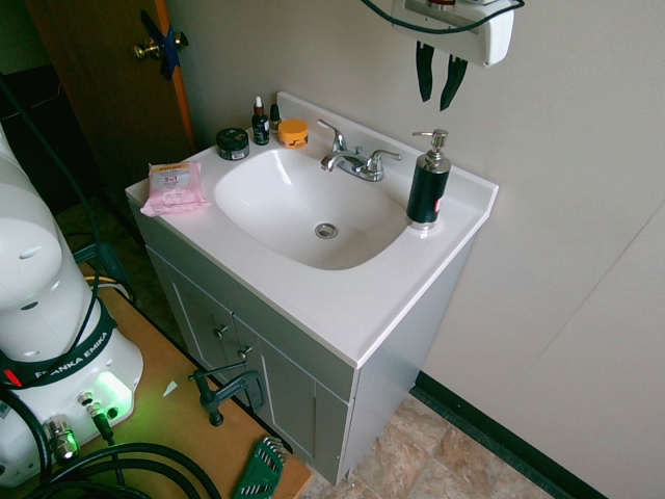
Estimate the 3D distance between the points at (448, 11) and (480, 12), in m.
0.059
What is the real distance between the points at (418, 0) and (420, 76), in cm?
11.0
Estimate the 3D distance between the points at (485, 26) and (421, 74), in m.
0.151
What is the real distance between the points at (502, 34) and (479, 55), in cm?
3.7
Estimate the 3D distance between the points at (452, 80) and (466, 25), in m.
0.084
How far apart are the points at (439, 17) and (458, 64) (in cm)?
7.0
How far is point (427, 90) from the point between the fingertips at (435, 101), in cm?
2.4
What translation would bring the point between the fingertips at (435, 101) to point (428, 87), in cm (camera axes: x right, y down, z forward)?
-1.1, -2.4, 0.4
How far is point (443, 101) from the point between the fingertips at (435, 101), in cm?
3.1
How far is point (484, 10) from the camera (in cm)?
50.4
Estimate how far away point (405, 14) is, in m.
0.617
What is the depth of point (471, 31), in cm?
54.2
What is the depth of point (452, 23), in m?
0.559
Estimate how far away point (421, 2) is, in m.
0.587
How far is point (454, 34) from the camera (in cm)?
56.5
